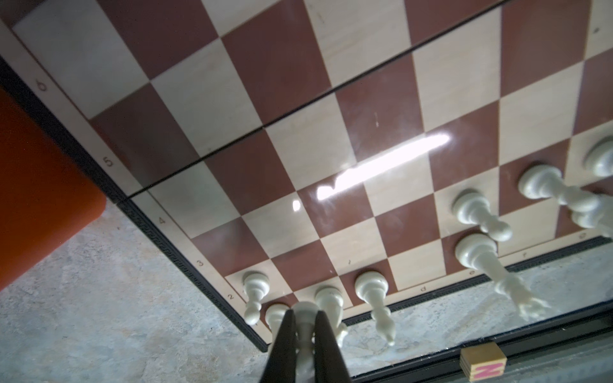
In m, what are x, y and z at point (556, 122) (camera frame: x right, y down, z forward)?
(0.111, -0.030, 0.094)

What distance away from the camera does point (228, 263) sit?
12.4 cm

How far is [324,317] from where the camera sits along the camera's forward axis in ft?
0.28

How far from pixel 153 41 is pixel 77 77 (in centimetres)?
3.2

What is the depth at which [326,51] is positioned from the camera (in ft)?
0.26

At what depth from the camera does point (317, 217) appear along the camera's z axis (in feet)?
0.37

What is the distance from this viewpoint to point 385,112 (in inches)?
3.52

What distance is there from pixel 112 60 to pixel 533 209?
0.665 feet

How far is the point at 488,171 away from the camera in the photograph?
104 millimetres

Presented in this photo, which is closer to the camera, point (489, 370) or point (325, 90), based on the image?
point (325, 90)

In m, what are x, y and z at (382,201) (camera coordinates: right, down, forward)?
(0.041, 0.002, 0.109)

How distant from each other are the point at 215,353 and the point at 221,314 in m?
0.05

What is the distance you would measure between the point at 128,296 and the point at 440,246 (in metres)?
0.21

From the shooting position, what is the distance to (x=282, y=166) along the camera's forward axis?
9.8cm

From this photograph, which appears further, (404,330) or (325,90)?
(404,330)

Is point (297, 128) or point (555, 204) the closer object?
point (297, 128)

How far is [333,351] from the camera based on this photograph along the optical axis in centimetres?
7.0

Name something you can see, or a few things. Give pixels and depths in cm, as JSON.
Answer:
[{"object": "block", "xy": [484, 366], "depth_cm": 19.0}, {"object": "board", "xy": [298, 83], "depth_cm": 8.3}]
